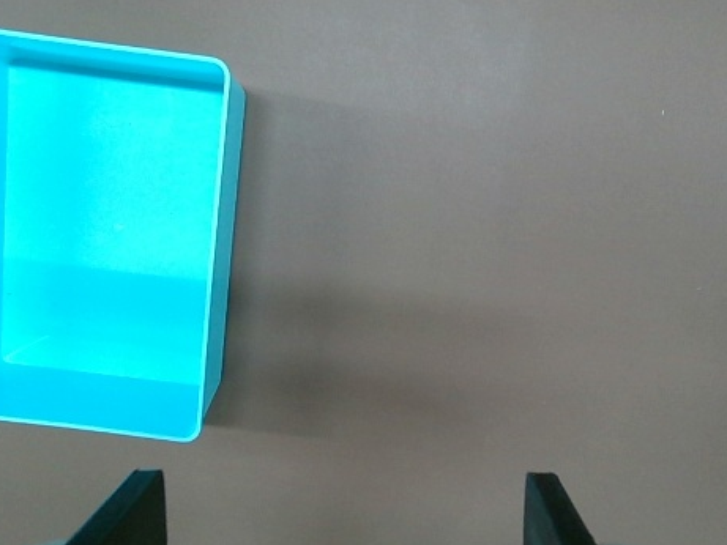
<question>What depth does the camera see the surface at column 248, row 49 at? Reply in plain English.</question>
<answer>The range from the camera to the surface at column 248, row 49 is 55.5 cm.</answer>
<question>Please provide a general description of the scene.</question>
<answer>A bright blue, open-topped rectangular container rests at the left on a plain grey-brown surface, casting a soft shadow to its right. Two dark gripper fingertips are visible along the bottom edge, and the remainder of the surface is largely bare.</answer>
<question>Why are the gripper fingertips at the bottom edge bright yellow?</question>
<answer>The gripper fingertips are not bright yellow; they are dark, nearly black.</answer>
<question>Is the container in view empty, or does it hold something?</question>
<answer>It is empty.</answer>
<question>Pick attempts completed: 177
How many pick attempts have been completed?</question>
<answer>A total of 177 pick attempts have been completed.</answer>
